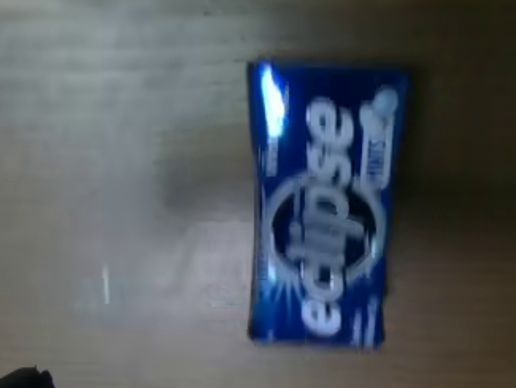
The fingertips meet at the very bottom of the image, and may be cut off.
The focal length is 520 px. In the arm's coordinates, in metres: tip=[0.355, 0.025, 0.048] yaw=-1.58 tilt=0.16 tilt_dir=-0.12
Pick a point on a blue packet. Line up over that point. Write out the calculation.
Blue packet: pixel (324, 207)
Going straight down, the gripper lands at: (302, 283)
Gap right in the image: about 0.005 m
Gap up in the image: about 0.021 m
Image right, in the arm's axes = (cos(yaw), sin(yaw)) = (cos(-1.58), sin(-1.58)) = (-0.009, -1.000)
Image up, in the arm's axes = (-sin(yaw), cos(yaw)) = (1.000, -0.009)
Move = gap right * image right + gap up * image up = 0.005 * (-0.009, -1.000) + 0.021 * (1.000, -0.009) = (0.021, -0.005) m
Target = tip + move = (0.355, 0.025) + (0.021, -0.005) = (0.376, 0.020) m
Distance to move = sqrt(0.021^2 + (-0.005)^2) = 0.022 m
Already lined up (within 0.02 m)? 0.022 >= 0.02, so no
